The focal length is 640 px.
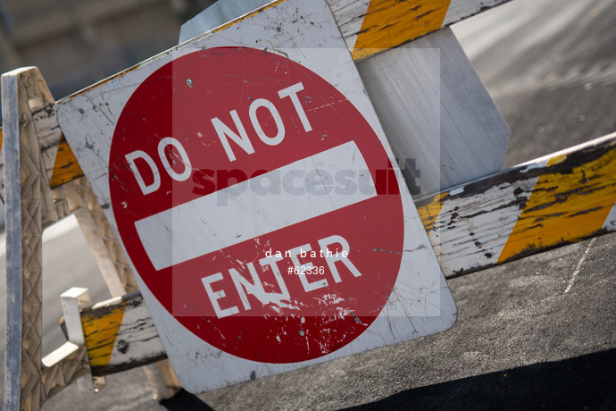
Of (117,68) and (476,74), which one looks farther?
(117,68)

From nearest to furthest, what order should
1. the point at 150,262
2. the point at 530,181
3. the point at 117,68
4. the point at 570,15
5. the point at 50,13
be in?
the point at 530,181
the point at 150,262
the point at 570,15
the point at 117,68
the point at 50,13

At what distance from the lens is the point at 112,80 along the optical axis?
223cm

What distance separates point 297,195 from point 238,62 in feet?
1.56

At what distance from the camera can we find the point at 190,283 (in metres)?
2.31

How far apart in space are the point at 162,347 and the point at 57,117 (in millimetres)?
942

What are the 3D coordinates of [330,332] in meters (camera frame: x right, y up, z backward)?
(0.08, -0.43, -2.19)

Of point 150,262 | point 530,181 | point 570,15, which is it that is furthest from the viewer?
point 570,15

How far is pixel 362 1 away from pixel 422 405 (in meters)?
1.34

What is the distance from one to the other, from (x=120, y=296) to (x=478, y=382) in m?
1.46

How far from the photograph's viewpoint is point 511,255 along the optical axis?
6.80ft

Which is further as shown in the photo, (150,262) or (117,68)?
(117,68)

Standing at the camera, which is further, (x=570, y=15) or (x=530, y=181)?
(x=570, y=15)

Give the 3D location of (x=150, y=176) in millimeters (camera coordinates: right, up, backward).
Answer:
(-558, 103, -2264)

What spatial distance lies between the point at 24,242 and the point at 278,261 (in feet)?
3.19

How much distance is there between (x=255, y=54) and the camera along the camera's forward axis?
2.06 m

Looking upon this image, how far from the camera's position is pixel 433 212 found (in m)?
2.08

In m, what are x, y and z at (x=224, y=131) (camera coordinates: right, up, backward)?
(-0.28, 0.25, -2.14)

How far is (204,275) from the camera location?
7.50ft

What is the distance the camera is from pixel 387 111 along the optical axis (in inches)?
82.3

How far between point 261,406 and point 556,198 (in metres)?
1.42

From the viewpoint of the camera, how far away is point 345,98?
6.57ft

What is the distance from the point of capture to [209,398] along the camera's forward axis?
2878mm
